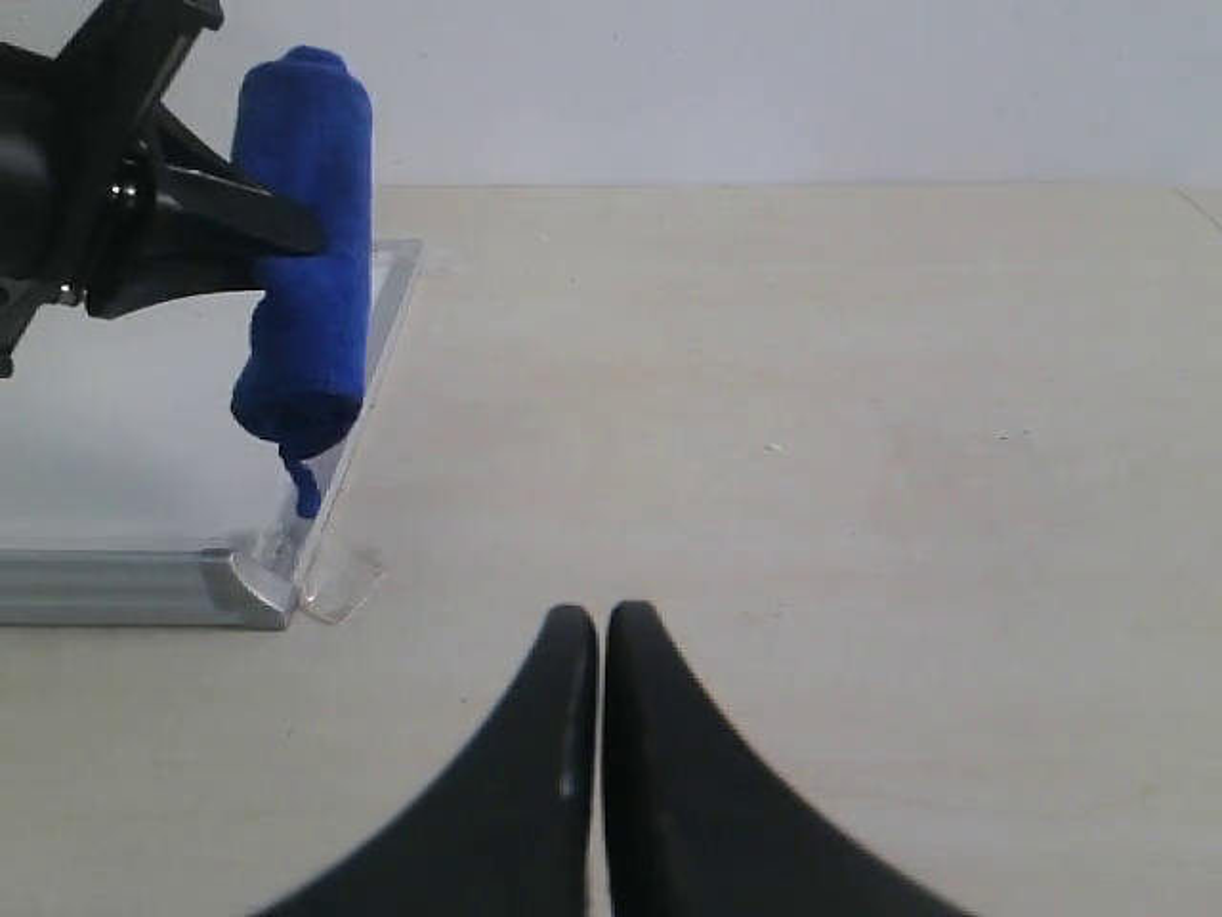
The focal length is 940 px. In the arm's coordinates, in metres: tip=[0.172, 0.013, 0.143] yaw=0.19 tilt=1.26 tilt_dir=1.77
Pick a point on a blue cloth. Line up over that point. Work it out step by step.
Blue cloth: pixel (321, 325)
Going straight down, the gripper lands: below the picture
Error right in the picture ≈ -0.095 m
Error up in the picture ≈ 0.193 m
Picture right, in the arm's axes = (cos(yaw), sin(yaw)) = (cos(0.19), sin(0.19)) = (0.982, 0.189)
Picture up, in the arm's axes = (-sin(yaw), cos(yaw)) = (-0.189, 0.982)
Move = error right × picture right + error up × picture up = -0.095 × (0.982, 0.189) + 0.193 × (-0.189, 0.982) = (-0.130, 0.172) m
Target = tip + move = (0.172, 0.013) + (-0.130, 0.172) = (0.042, 0.185) m
Length of the move = √((-0.130)² + 0.172²) = 0.216 m
Lined up before the move (within 0.02 m)? 0.216 ≥ 0.02, so no
